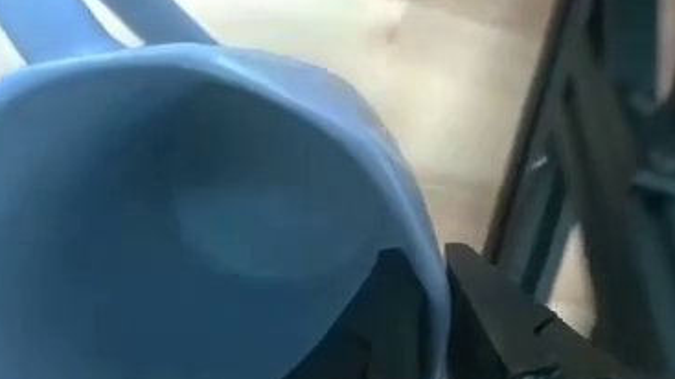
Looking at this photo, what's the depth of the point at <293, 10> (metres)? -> 0.188
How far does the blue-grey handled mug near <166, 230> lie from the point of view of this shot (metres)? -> 0.158
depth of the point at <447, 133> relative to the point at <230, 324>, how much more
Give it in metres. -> 0.057
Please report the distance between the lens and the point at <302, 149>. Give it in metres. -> 0.155
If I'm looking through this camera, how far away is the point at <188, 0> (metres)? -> 0.183
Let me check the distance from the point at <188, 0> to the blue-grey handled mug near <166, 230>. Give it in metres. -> 0.073
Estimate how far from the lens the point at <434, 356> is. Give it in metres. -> 0.084
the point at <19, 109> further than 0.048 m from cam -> Yep
